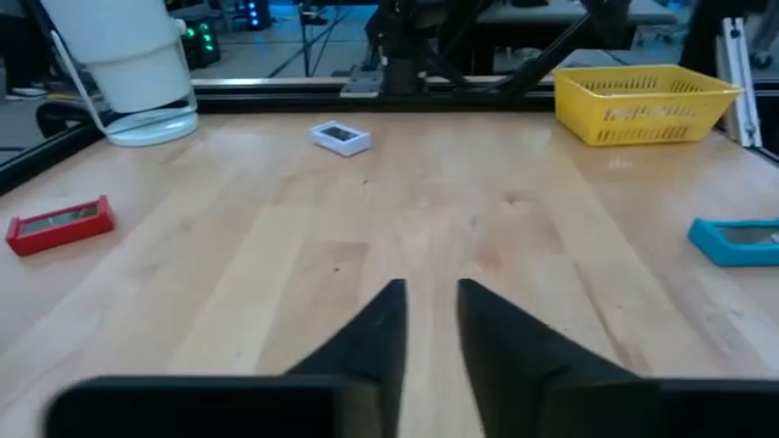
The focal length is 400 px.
The forward distance from the fingertips along the gripper's axis to the blue block at pixel (728, 253) is 5.2 inches.
The left/right gap between the gripper fingers and the blue block at pixel (728, 253) measures 8.1 inches to the right.
Along the gripper's pointing direction, the white block at pixel (334, 135) lies ahead of the fingertips by 13.9 inches.
With respect to the fingers, the white block at pixel (334, 135) is located on the left.
